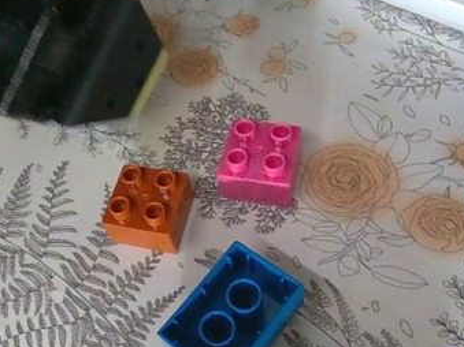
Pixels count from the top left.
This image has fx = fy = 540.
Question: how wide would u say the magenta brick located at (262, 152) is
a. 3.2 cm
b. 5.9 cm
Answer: a.

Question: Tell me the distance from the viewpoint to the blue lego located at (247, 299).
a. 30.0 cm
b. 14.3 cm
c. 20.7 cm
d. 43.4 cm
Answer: c.

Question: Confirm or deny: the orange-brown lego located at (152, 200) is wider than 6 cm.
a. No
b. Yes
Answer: a.

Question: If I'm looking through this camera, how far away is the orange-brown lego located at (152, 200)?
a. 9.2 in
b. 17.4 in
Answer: a.

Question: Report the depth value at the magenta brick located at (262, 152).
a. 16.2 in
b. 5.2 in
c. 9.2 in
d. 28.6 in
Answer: c.

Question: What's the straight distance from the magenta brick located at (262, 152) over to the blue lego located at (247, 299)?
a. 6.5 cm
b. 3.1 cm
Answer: a.

